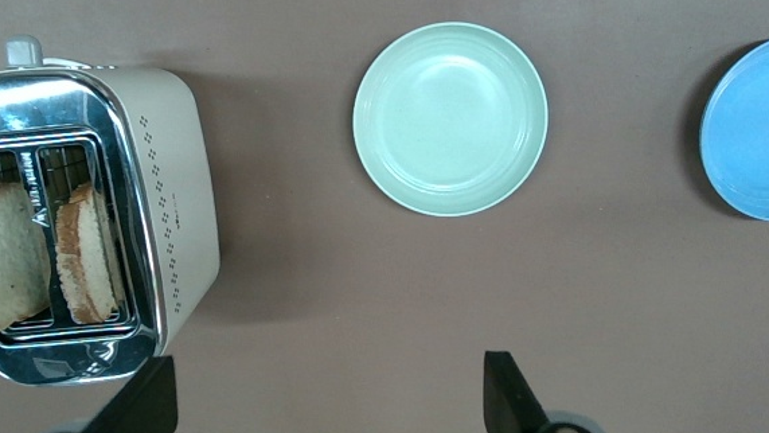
### Would lifting the toaster straight up in the picture leave it on the right side of the image?
no

### A card covers exactly one half of the image, right or left. Which half must it be if the toaster is hidden?
left

